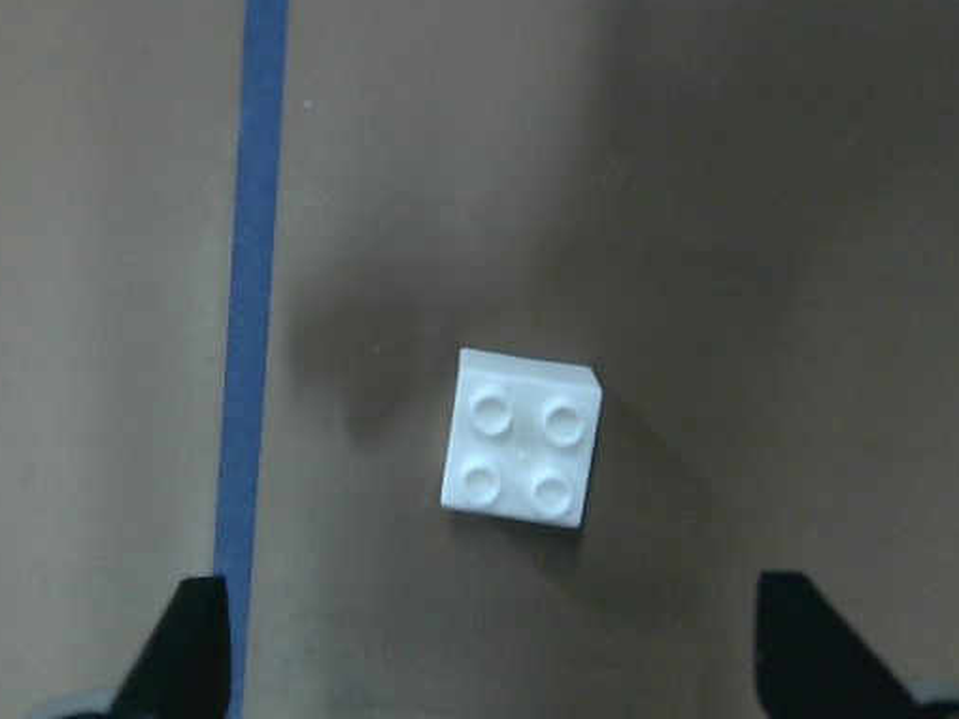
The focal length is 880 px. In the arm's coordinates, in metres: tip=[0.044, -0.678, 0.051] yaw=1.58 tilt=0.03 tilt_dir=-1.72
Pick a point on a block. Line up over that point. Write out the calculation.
Block: at (523, 427)
Going straight down, the gripper lands at: (492, 514)
Offset right in the image ≈ 0.007 m
Offset up in the image ≈ 0.019 m
Image right, in the arm's axes = (cos(yaw), sin(yaw)) = (cos(1.58), sin(1.58)) = (-0.009, 1.000)
Image up, in the arm's axes = (-sin(yaw), cos(yaw)) = (-1.000, -0.009)
Move = offset right * image right + offset up * image up = 0.007 * (-0.009, 1.000) + 0.019 * (-1.000, -0.009) = (-0.019, 0.007) m
New position = tip + move = (0.044, -0.678) + (-0.019, 0.007) = (0.025, -0.671) m
Length of the move = sqrt((-0.019)^2 + 0.007^2) = 0.02025 m
Lined up to begin with (within 0.02 m)? 0.02025 >= 0.02, so no
